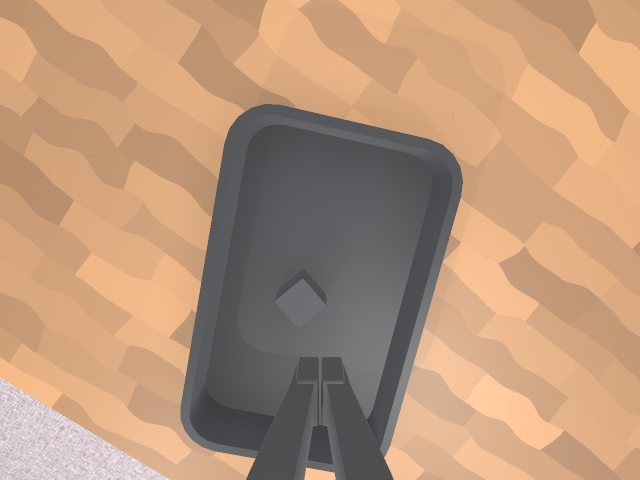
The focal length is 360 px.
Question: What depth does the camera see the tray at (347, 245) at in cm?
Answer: 26.4 centimeters

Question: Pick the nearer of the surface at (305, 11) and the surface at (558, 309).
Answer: the surface at (305, 11)

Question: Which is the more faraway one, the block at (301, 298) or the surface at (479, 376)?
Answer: the surface at (479, 376)

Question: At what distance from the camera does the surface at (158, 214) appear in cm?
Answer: 26.1 centimeters

